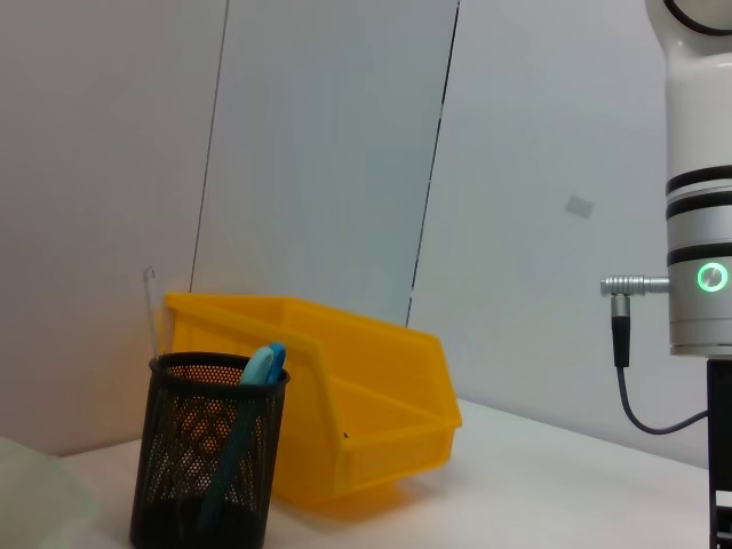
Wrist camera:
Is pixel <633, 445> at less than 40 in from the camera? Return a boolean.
True
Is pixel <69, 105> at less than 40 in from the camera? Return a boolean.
True
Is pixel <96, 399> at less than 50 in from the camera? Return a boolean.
True
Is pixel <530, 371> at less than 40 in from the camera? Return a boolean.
True
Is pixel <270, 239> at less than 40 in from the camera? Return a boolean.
True
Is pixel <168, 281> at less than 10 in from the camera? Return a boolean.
False
